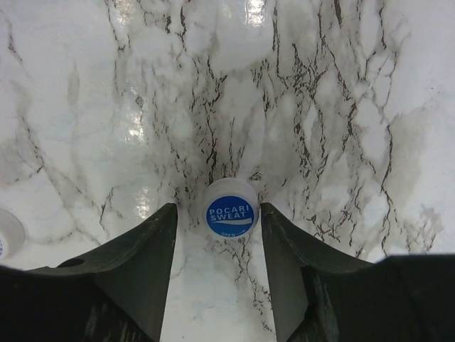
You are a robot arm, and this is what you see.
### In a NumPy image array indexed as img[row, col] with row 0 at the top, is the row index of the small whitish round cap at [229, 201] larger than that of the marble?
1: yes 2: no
1

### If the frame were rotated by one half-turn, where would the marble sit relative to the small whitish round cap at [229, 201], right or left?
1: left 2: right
2

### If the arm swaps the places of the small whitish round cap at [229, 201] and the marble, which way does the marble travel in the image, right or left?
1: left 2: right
2

